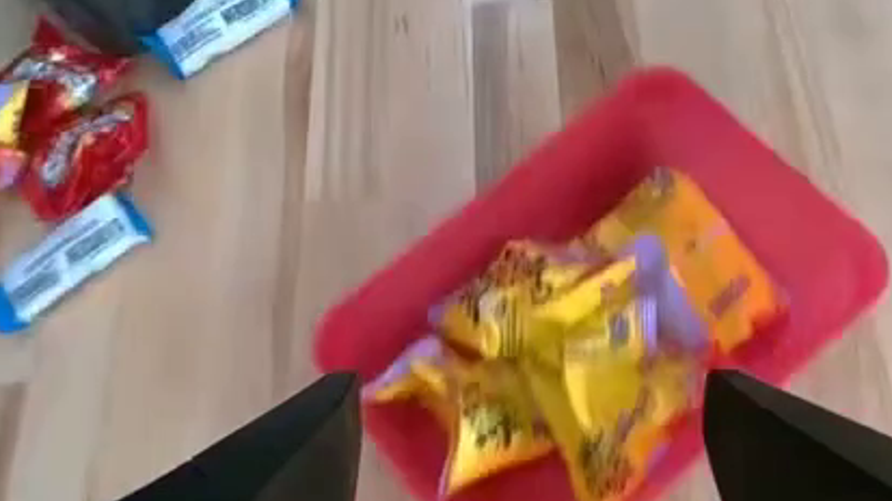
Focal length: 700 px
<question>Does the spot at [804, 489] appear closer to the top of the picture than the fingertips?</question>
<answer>No.</answer>
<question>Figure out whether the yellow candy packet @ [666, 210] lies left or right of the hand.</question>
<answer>Right.</answer>
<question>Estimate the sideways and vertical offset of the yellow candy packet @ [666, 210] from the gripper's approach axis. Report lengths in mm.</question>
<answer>75 millimetres right, 26 millimetres down.</answer>
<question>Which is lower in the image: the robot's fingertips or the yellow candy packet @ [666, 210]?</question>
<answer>The robot's fingertips.</answer>
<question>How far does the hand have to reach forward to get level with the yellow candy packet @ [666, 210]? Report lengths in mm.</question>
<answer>209 millimetres.</answer>
